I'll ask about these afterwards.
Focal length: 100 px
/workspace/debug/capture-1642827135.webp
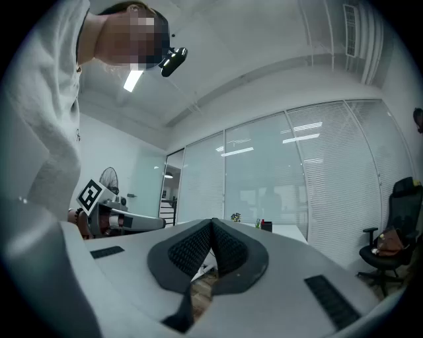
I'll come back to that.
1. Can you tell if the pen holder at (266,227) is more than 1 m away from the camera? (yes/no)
No
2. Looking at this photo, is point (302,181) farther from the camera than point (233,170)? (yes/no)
No
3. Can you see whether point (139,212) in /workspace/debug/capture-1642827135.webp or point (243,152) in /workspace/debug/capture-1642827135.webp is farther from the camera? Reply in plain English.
Farther: point (139,212) in /workspace/debug/capture-1642827135.webp
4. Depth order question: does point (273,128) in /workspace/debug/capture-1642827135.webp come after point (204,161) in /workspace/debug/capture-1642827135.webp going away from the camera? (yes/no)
No
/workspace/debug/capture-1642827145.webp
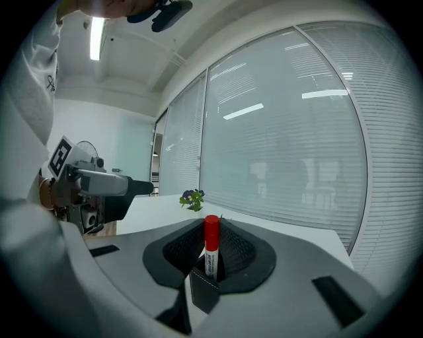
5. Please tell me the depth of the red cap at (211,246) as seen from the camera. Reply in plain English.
The red cap at (211,246) sits about 0.09 m away.
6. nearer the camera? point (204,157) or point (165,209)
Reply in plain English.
That's point (165,209).
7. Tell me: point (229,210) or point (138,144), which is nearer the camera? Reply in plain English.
That's point (229,210).
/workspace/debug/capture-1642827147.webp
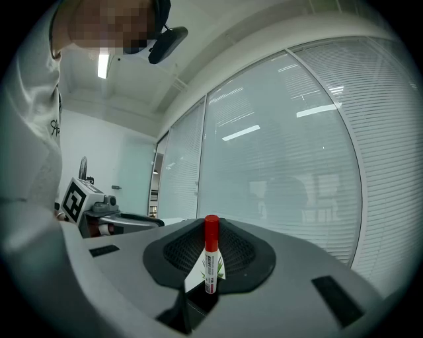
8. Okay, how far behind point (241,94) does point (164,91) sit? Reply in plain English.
Roughly 1.17 m.
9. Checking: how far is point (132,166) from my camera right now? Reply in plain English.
That's 1.99 m.
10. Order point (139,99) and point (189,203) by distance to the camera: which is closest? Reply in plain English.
point (189,203)
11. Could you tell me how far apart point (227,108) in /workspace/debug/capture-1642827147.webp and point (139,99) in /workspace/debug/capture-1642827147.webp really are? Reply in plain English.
Close to 2.96 m.
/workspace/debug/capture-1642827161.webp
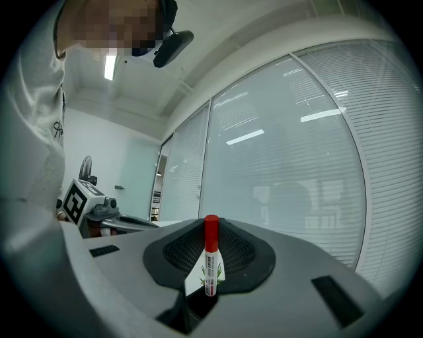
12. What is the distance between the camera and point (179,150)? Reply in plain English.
1.50 m.
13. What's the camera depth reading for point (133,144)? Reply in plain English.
The depth is 2.05 m.
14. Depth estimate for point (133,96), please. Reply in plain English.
About 2.01 m.
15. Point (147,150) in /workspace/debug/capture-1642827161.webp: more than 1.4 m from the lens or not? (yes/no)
Yes
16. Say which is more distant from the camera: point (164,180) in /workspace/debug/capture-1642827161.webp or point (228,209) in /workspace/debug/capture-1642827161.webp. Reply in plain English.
Point (164,180) in /workspace/debug/capture-1642827161.webp is deeper.
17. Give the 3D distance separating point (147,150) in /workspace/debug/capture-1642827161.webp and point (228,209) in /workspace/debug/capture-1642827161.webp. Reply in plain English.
Estimated: 2.53 m.
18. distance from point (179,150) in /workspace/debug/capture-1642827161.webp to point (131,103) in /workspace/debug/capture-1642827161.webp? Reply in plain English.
I get 2.49 m.
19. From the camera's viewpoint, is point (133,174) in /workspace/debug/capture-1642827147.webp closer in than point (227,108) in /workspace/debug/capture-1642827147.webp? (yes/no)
No
